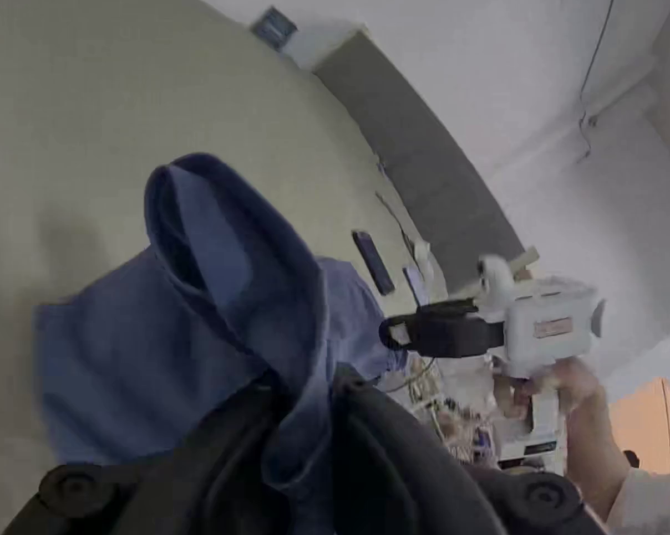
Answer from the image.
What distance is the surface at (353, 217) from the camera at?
0.690 m
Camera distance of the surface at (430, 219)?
1.002 m
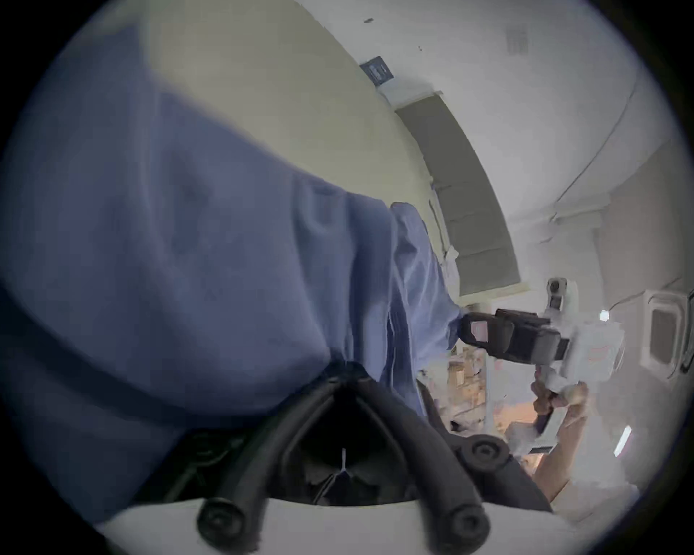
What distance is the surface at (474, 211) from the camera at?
0.734 m
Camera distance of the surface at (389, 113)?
0.576 m
